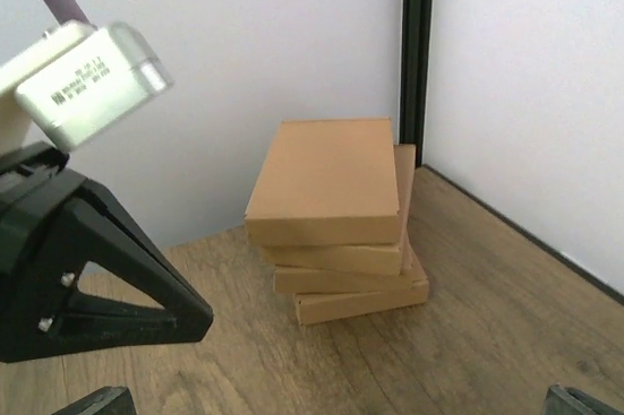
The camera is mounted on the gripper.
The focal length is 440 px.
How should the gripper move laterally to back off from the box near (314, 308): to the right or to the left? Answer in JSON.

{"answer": "right"}

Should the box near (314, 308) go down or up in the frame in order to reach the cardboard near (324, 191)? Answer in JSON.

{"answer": "up"}

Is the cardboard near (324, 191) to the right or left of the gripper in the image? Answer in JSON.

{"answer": "left"}

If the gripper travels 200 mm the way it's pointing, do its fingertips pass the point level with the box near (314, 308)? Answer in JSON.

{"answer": false}

